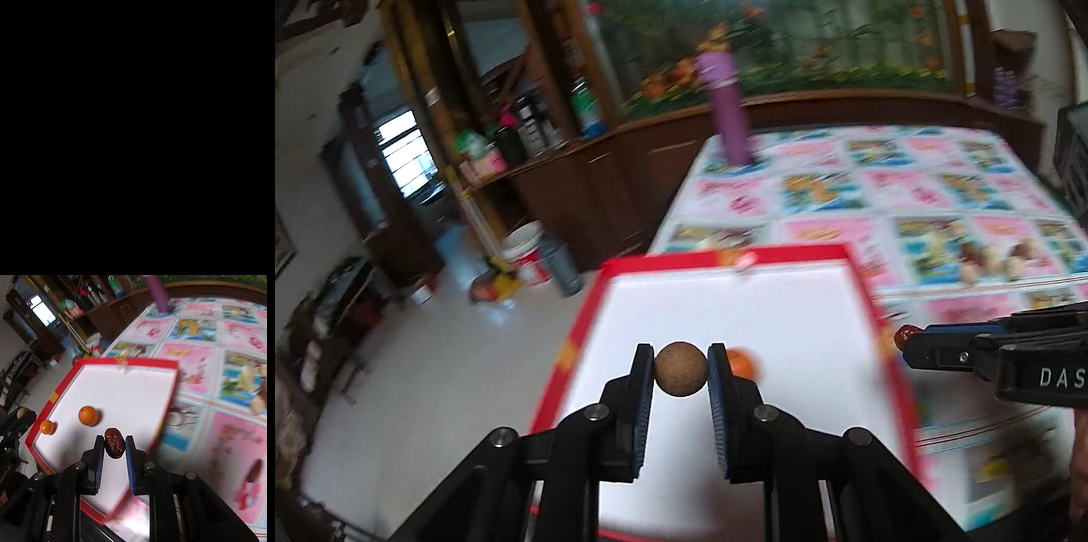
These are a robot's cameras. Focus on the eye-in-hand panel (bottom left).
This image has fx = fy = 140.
Query: How far is it from the tray at <54, 397> over to the date at <114, 442>?
Result: Approx. 25 cm.
Query: Before the grasp: does the larger orange at <88, 416> fit within a 2 cm grip aperture?
Result: No.
Query: Please identify which of the larger orange at <88, 416> and the tray at <54, 397> is nearest the camera.
Result: The larger orange.
